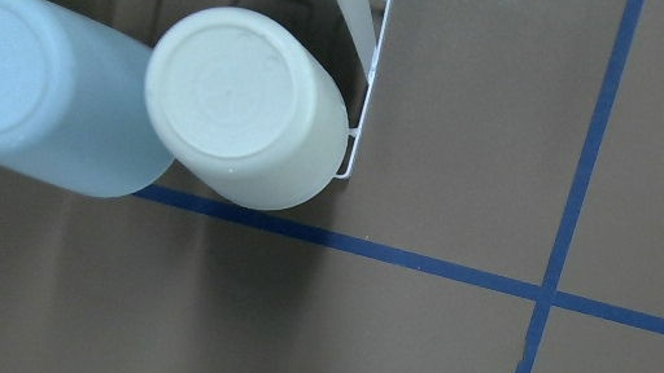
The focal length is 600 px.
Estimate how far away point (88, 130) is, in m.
0.215
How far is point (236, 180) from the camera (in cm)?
21.3
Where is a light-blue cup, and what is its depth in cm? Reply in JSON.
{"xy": [75, 131], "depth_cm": 21.0}
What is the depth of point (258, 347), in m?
0.372
